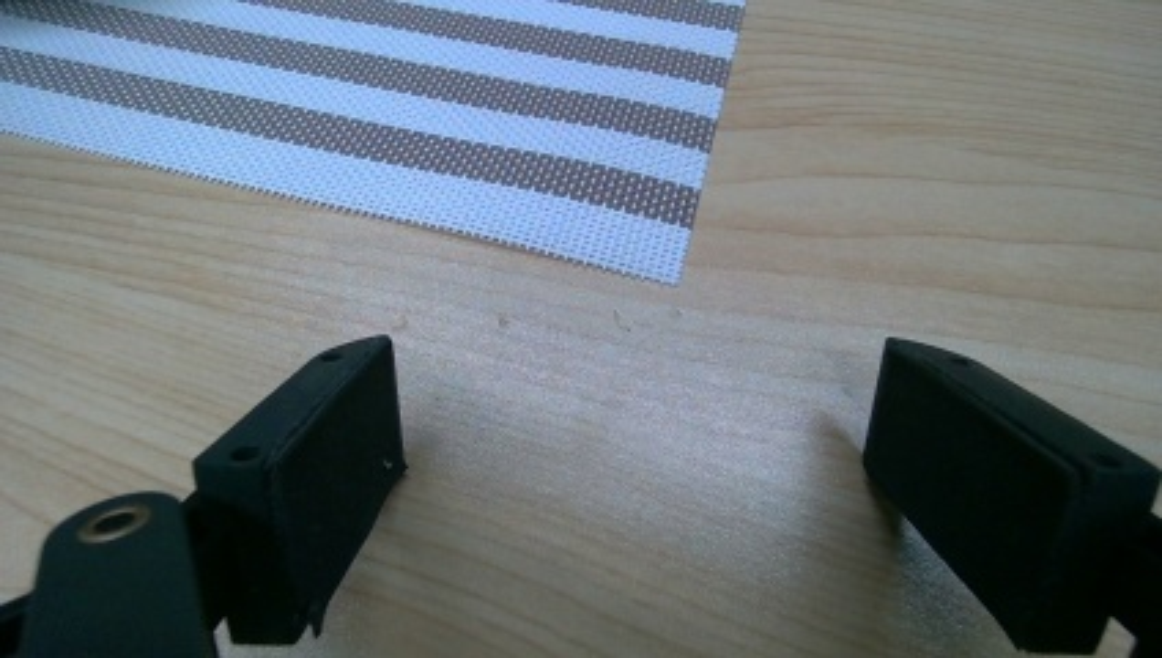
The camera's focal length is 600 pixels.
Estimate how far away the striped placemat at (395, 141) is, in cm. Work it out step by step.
True size ≈ 15.6 cm
Opposite edges: (47, 141), (711, 141)
Size in the image = 711 - 47 = 664 px
Depth = focal length * true size / size in the image = 600 * 15.6 / 664 = 14.1 cm
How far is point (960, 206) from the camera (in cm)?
12.9
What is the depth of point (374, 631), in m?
0.090
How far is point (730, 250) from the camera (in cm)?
12.3
